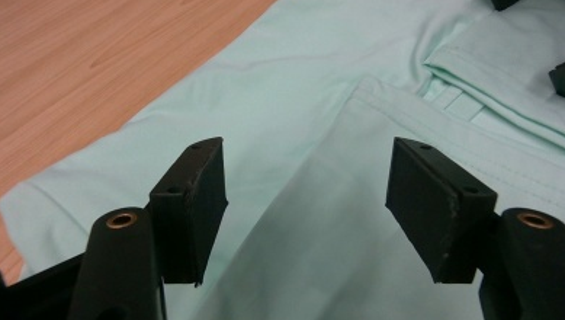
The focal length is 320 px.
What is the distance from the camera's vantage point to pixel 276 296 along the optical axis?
99 millimetres

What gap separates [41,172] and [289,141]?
5.00 inches

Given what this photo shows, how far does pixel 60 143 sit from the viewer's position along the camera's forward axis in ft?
0.546

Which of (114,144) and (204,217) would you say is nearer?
(204,217)

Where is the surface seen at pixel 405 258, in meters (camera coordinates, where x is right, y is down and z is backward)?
(0.040, 0.032, -0.101)

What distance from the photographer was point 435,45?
17.0 centimetres

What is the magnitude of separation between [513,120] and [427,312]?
10.0cm

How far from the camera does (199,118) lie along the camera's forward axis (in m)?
0.163

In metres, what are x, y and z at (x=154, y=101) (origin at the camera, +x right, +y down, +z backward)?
(-0.071, -0.033, -0.174)

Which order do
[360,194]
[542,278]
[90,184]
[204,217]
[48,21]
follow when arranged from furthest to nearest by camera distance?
1. [48,21]
2. [90,184]
3. [360,194]
4. [204,217]
5. [542,278]

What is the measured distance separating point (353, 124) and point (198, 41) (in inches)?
4.51

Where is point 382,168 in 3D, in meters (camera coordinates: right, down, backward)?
(0.044, 0.003, -0.136)

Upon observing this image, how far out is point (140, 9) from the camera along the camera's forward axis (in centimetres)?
22.3

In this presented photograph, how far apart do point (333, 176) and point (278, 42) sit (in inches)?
3.64

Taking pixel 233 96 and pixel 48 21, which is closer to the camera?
pixel 233 96

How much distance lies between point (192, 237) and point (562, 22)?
0.708 ft

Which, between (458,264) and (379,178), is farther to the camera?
(379,178)

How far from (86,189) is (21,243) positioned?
0.111ft

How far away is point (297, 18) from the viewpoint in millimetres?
194

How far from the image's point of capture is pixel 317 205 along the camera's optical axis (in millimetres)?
131

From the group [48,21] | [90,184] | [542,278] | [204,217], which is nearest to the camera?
[542,278]

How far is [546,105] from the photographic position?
0.467 ft

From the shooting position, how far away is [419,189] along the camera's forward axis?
0.080 meters
